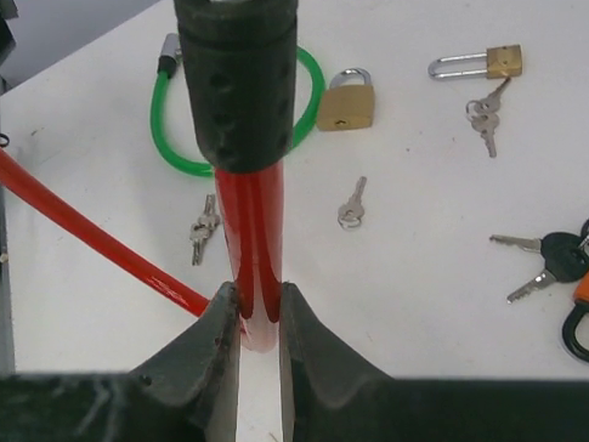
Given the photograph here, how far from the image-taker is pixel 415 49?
18.11 inches

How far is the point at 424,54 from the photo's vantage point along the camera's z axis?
0.453m

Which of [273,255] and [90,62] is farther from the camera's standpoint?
[90,62]

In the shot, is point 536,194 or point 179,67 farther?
point 179,67

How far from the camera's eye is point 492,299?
1.005ft

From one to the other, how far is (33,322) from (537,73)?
1.578 feet

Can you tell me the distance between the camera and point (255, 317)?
0.429ft

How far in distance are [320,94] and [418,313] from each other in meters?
0.232

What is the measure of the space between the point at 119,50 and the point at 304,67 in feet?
0.962

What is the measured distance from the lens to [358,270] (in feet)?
1.130

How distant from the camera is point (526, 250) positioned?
318 mm

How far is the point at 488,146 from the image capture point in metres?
0.373

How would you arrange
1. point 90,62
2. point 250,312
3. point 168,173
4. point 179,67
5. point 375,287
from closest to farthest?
point 250,312 < point 375,287 < point 168,173 < point 179,67 < point 90,62

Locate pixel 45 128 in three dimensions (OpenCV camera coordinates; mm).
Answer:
(-315, -118, 580)

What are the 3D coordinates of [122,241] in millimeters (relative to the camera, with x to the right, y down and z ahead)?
(-160, 19, 429)

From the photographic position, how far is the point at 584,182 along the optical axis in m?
0.334

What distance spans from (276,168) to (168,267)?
33.4cm

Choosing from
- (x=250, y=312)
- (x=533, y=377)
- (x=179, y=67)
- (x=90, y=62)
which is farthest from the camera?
(x=90, y=62)

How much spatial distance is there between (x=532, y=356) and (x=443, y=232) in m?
0.100

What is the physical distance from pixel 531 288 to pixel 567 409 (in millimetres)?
298

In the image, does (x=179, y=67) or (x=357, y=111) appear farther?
(x=179, y=67)

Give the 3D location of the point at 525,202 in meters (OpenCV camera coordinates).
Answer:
(0.160, -0.013, 0.339)

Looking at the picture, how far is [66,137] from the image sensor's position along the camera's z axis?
1.818 ft
